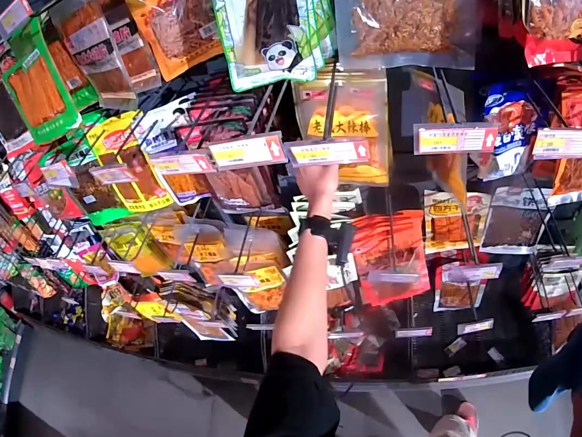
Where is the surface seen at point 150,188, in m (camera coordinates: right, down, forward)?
(-0.354, -0.068, 0.796)

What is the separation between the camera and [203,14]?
0.502 metres

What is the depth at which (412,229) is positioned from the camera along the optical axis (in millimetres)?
722

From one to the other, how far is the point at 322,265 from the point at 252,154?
0.665 ft

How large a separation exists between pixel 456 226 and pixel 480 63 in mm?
478

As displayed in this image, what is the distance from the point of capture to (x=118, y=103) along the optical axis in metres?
0.587

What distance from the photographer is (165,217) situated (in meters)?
0.959

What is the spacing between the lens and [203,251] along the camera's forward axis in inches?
36.13

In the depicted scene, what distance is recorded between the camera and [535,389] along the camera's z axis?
420 mm

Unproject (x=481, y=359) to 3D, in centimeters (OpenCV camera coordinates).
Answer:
(79.1, 63.5, 121.6)

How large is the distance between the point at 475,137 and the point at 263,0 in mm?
319

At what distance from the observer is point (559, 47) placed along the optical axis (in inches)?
12.14

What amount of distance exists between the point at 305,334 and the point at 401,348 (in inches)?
41.50

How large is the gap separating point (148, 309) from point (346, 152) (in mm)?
1174

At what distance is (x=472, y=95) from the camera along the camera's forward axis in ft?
1.647

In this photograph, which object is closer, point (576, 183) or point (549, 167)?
point (576, 183)

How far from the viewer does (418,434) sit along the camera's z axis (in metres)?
1.220

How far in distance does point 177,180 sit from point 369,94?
459 mm

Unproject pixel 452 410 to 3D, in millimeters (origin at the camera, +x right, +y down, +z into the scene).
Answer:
(705, 937, 1300)
